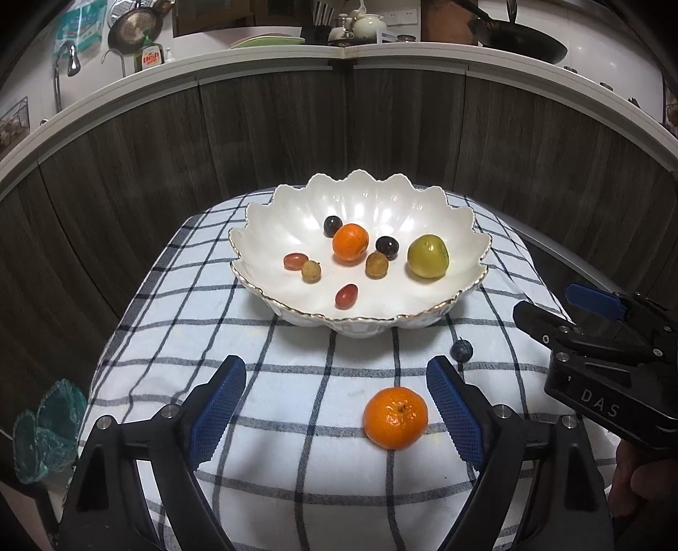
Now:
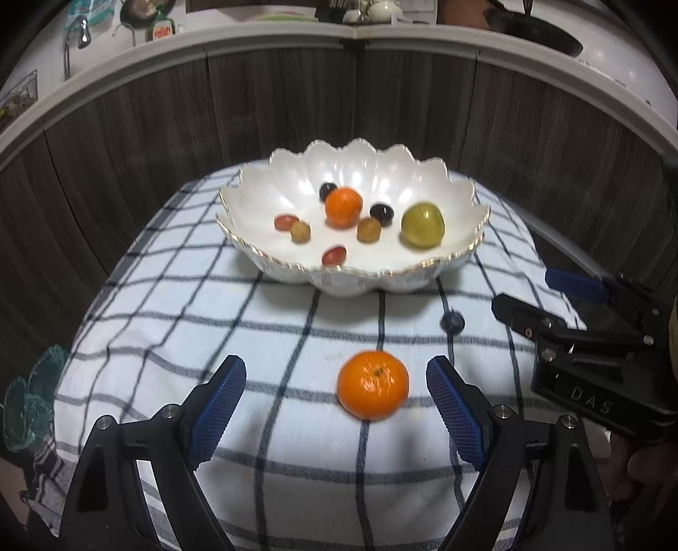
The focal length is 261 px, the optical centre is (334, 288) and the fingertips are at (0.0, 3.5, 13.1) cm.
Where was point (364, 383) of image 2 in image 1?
[388, 418]
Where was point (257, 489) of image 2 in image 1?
[298, 520]
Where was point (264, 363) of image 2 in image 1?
[291, 404]
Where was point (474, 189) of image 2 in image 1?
[473, 213]
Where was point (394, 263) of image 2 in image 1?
[404, 298]
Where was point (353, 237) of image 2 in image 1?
[361, 273]
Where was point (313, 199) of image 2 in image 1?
[319, 234]
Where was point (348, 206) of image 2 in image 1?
[355, 243]
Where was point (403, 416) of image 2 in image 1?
[424, 441]
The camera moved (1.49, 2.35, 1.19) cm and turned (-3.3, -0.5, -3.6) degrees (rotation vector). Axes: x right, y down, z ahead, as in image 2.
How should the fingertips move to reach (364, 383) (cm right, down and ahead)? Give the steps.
In image 1: (388, 418)
Lens distortion: too large to triangulate
Depth by eye: about 14.5 cm
Right of the camera: about 1.7 cm
Down from the camera: about 5.5 cm
Offset = (right, down, depth) - fingertips = (1.7, 5.5, 14.5) - (0.0, 3.5, 13.1) = (1.7, 2.0, 1.4) cm
Would closing now pinch that exact spot? no
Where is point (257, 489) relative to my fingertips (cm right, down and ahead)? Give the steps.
In image 1: (298, 520)
Lens distortion: too large to triangulate
Depth by eye: about 12.1 cm
Right of the camera: about -4.8 cm
Down from the camera: about 12.5 cm
Offset = (right, down, depth) - fingertips = (-4.8, 12.5, 12.1) - (0.0, 3.5, 13.1) = (-4.8, 9.0, -1.0) cm
Would closing now pinch that exact spot? no
